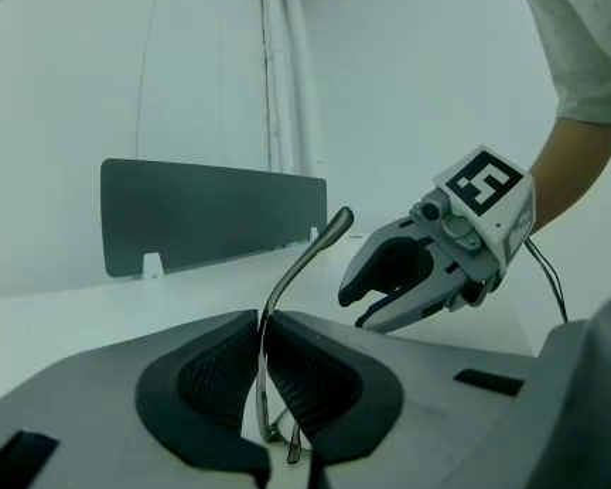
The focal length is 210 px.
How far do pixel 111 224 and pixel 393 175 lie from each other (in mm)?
990

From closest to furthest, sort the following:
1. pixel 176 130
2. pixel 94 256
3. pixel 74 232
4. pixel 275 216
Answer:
pixel 74 232 < pixel 94 256 < pixel 176 130 < pixel 275 216

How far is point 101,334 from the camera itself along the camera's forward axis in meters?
0.190

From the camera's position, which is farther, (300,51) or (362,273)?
(300,51)

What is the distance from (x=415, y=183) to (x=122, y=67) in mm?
1112

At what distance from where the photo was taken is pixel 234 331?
86mm

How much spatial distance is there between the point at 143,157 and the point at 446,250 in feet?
2.076

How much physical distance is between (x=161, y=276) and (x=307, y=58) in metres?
1.185

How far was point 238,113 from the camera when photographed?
65.6 cm

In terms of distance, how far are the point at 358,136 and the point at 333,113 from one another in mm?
171

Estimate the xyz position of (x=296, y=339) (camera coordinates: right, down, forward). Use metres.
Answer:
(-0.003, 0.040, 0.088)

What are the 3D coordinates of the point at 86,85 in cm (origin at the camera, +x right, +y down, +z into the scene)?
(-51.4, -37.0, 25.4)

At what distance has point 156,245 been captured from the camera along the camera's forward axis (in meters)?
0.385

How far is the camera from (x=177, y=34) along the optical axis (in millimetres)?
402

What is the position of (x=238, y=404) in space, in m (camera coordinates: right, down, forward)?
(-0.028, 0.077, 0.089)

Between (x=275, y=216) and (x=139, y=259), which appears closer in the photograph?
(x=139, y=259)

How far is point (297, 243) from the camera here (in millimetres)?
817

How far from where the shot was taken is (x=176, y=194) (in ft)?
1.332

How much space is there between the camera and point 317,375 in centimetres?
7.9

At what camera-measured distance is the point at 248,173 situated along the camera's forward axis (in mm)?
569

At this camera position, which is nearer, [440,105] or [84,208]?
[84,208]

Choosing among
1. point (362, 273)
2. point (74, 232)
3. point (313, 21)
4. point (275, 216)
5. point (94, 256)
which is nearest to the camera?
point (362, 273)

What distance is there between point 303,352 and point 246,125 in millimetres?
810
